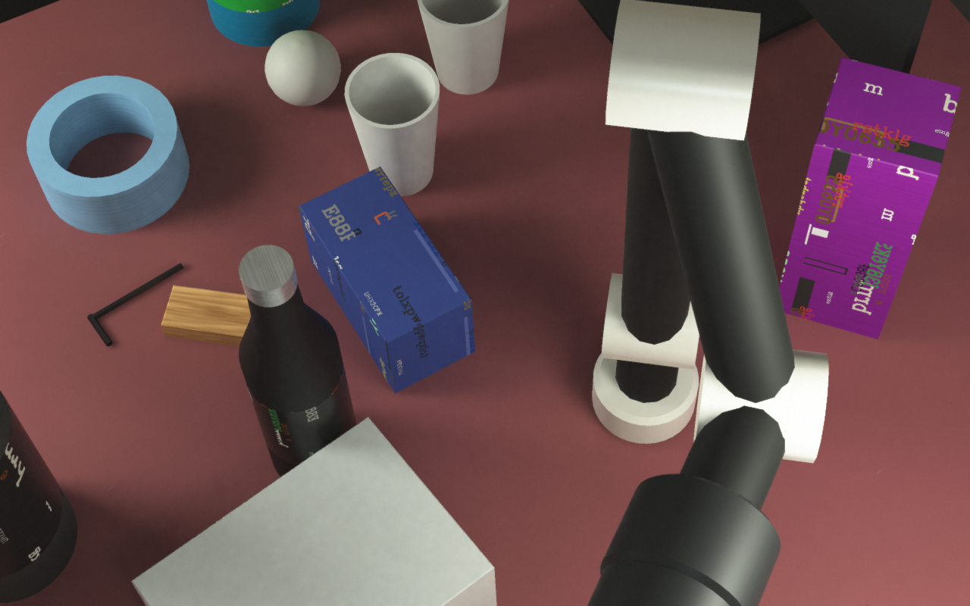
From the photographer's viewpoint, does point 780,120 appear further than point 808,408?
Yes

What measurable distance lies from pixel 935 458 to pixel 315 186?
48.0cm

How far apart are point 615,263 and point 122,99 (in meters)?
0.382

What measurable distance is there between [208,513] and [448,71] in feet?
1.241

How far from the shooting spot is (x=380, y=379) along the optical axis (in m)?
1.109

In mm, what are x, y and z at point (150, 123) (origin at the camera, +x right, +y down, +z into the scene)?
(-247, -133, 1193)

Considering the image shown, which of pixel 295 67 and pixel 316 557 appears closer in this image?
pixel 316 557

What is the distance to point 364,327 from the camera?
3.568ft

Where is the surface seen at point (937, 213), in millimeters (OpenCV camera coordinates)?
(326, -64, 1165)

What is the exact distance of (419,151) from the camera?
1137 mm

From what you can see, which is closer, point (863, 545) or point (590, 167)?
point (863, 545)

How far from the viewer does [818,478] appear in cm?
106.2

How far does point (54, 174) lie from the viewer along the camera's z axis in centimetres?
114.6

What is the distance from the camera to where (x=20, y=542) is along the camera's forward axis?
979 millimetres

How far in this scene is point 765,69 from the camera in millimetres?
1237

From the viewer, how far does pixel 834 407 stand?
1.088 meters

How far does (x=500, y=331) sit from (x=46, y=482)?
0.323 meters
